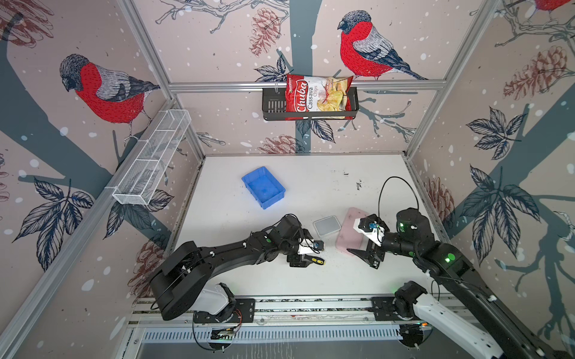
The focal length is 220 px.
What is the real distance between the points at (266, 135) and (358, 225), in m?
0.757
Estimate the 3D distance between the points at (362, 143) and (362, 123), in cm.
12.7
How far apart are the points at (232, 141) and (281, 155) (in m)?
0.285
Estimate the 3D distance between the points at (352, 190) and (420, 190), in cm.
35.1
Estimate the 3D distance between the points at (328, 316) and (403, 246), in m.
0.382
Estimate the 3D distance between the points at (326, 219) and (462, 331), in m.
0.534
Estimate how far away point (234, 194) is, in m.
1.064
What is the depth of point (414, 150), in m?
1.229
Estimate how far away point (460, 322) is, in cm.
54.9
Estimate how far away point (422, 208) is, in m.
1.023
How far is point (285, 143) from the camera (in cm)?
122.9
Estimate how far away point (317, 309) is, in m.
0.760
